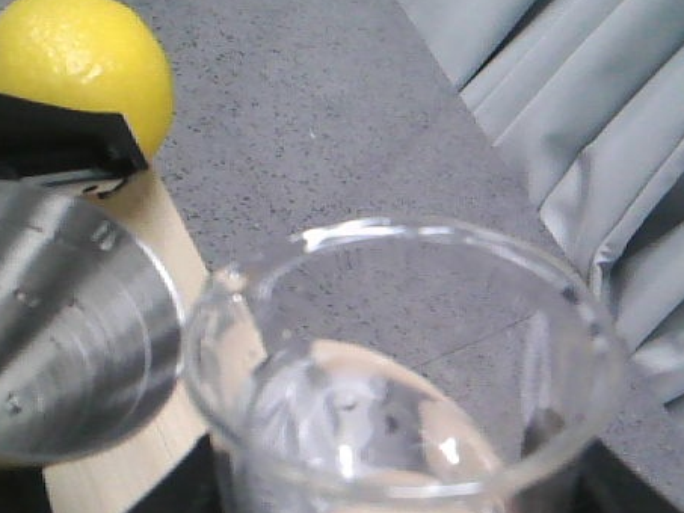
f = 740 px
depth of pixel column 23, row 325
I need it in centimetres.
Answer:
12.6
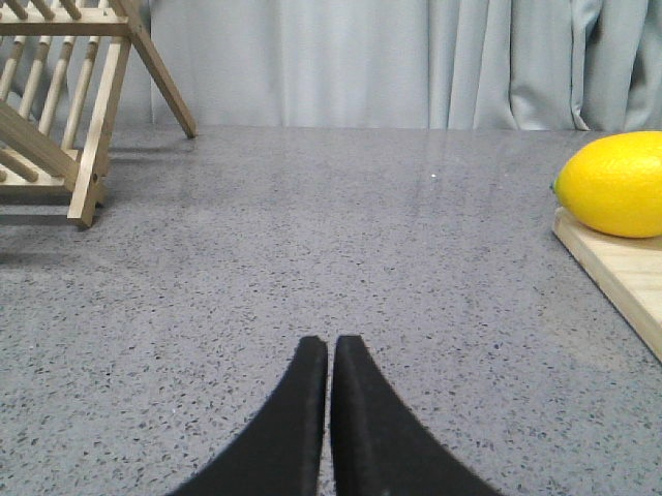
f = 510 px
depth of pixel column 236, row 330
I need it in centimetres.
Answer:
27.0
